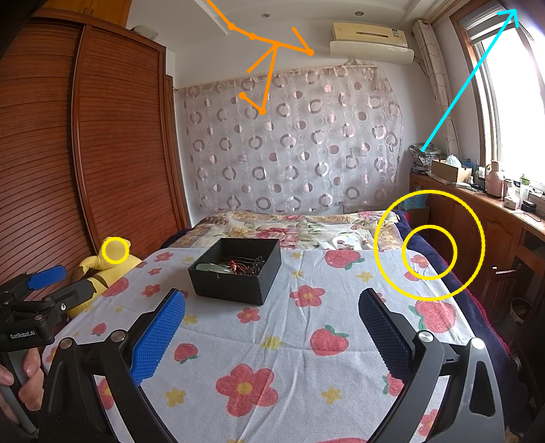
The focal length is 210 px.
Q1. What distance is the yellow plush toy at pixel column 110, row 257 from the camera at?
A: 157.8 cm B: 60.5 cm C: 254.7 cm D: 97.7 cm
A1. B

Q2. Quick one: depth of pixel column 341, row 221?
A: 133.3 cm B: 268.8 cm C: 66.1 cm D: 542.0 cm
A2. A

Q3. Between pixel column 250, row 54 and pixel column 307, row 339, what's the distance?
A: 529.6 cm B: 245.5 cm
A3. B

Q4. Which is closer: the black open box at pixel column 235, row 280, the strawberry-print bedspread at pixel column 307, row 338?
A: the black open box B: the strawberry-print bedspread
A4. B

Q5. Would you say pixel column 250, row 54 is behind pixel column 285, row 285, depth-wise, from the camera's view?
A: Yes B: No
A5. A

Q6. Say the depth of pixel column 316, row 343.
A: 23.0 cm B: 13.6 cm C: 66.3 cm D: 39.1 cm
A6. A

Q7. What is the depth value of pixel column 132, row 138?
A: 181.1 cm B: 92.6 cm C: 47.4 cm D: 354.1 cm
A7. B

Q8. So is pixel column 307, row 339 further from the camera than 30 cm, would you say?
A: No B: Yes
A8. A

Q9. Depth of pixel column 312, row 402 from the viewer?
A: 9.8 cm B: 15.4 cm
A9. B

